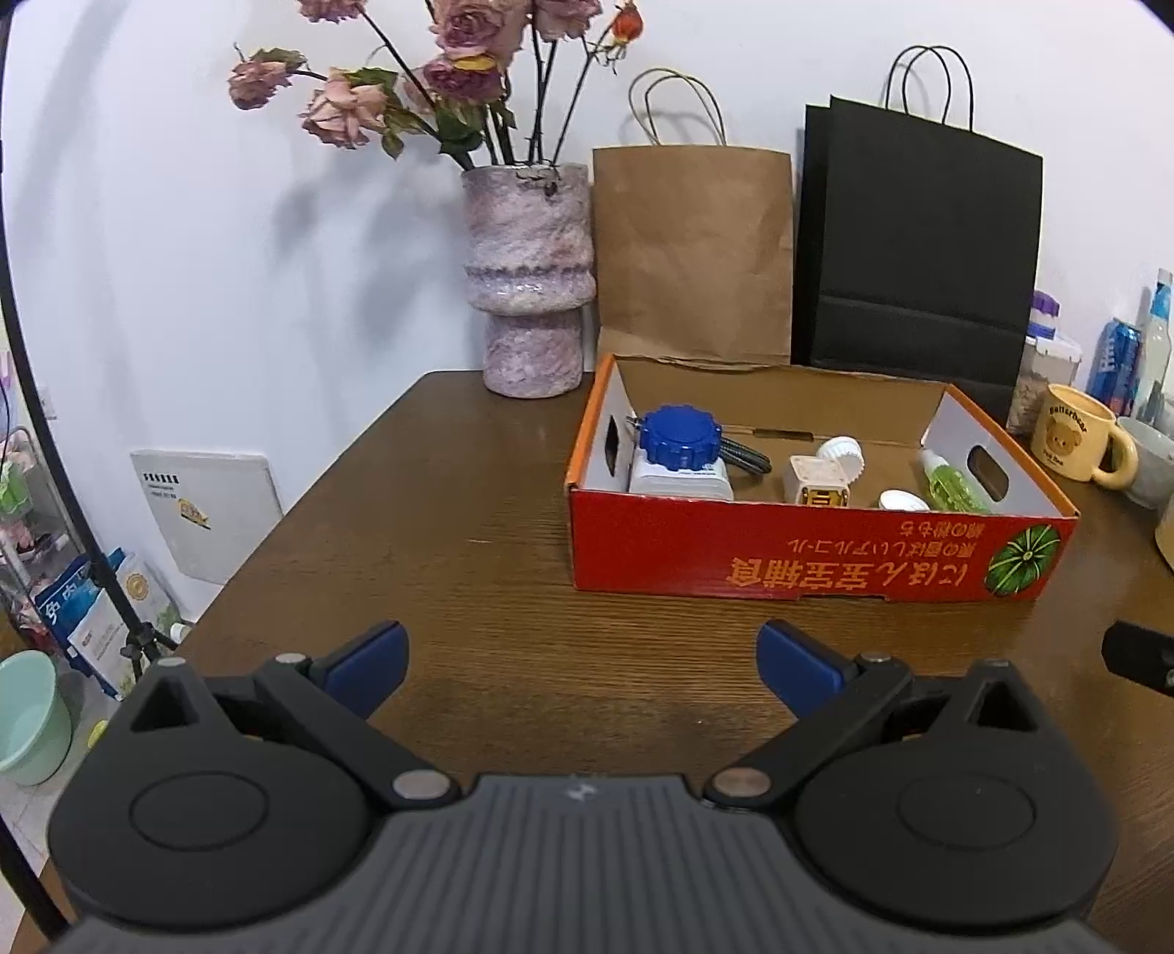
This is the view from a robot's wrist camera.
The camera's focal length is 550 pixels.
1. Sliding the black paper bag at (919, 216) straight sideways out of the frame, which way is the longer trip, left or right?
left
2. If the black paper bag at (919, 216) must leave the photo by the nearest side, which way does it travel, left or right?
right
